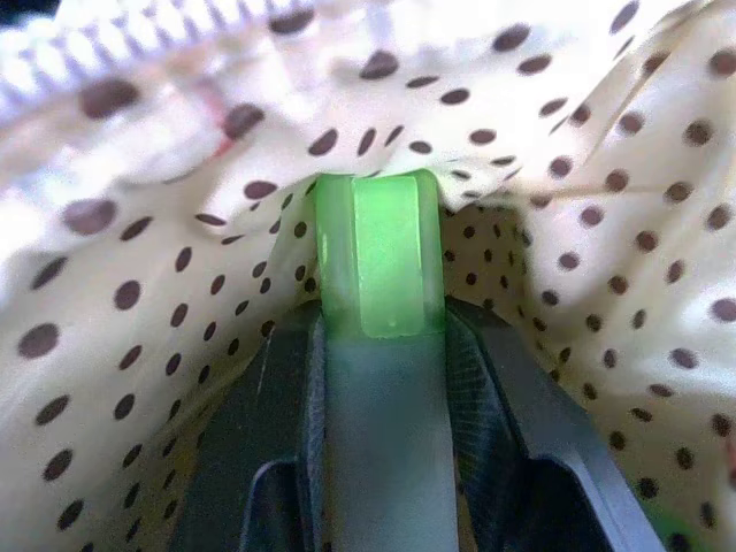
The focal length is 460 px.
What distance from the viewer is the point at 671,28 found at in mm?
68

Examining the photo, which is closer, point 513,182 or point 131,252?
point 131,252

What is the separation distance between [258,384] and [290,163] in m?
0.033

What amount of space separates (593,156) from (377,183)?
40 millimetres

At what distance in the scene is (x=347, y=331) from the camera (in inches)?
3.37

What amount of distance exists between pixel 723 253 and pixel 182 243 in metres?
0.086

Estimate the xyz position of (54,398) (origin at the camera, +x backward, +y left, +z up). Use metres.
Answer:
(-0.062, 0.043, -0.017)

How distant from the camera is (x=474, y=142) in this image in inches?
3.08

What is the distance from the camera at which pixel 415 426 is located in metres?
0.087

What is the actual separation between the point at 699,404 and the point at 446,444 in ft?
0.148

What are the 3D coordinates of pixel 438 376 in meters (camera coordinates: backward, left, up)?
(-0.087, -0.015, -0.020)

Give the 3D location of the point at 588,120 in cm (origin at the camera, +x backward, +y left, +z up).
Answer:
(-7.9, -4.0, 2.7)

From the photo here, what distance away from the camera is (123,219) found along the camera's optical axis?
60mm

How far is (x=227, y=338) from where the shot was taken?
9.5 centimetres

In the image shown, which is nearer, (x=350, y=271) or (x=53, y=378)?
(x=53, y=378)

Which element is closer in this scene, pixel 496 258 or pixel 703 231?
pixel 703 231

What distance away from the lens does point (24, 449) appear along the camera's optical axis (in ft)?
0.199

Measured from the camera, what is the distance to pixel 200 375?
0.091 meters

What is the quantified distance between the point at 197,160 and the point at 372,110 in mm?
25

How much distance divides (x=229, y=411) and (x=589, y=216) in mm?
73

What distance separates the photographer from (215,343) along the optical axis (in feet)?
0.301
